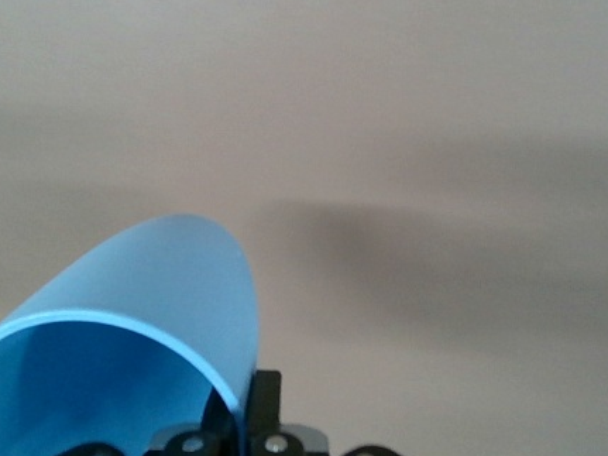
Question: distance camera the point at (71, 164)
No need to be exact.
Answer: 14 inches.

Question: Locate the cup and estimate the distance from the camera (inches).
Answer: (122, 359), 7 inches

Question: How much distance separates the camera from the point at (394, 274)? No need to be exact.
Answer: 14 inches.

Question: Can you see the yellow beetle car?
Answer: No.

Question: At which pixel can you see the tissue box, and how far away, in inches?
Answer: Not in frame.

